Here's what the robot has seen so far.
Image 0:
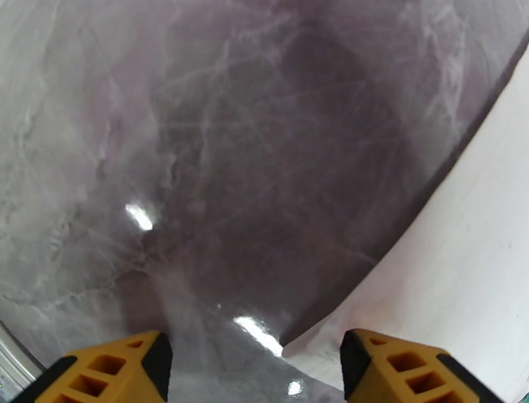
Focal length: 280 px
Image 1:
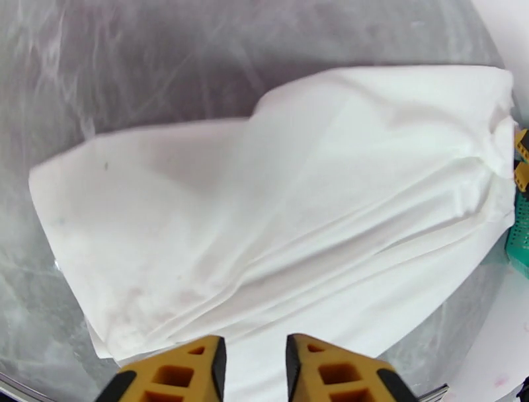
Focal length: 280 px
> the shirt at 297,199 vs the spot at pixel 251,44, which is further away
shirt at 297,199
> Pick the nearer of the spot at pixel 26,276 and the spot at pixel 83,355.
spot at pixel 26,276
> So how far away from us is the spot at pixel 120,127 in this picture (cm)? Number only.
12.7
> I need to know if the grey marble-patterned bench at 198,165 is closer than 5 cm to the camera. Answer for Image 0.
No
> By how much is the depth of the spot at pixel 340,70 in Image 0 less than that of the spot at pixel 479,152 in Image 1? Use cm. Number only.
17.9
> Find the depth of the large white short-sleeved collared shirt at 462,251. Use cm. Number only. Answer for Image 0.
9.4
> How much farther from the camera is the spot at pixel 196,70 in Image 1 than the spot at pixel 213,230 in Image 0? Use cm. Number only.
5.2
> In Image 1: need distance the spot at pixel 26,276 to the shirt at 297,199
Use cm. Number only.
18.1
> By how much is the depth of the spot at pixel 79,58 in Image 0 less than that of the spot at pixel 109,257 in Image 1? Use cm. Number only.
7.1
